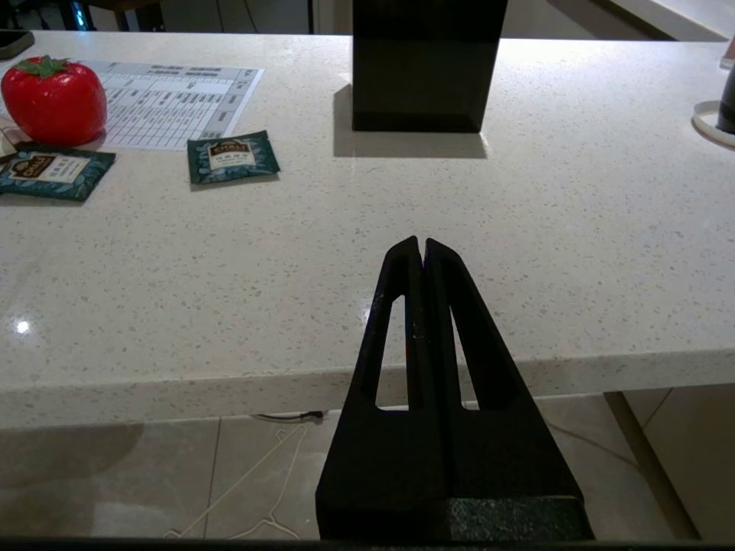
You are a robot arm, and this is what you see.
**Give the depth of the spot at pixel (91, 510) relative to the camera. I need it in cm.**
Maybe 107.3 centimeters.

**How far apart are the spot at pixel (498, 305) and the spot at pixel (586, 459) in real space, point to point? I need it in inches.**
About 41.0 inches.

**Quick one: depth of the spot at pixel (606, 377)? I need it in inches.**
About 12.3 inches.

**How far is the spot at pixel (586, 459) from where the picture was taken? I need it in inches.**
The depth is 46.4 inches.

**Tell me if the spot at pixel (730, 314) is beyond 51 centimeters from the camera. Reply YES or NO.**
NO

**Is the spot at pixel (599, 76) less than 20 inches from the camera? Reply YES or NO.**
NO

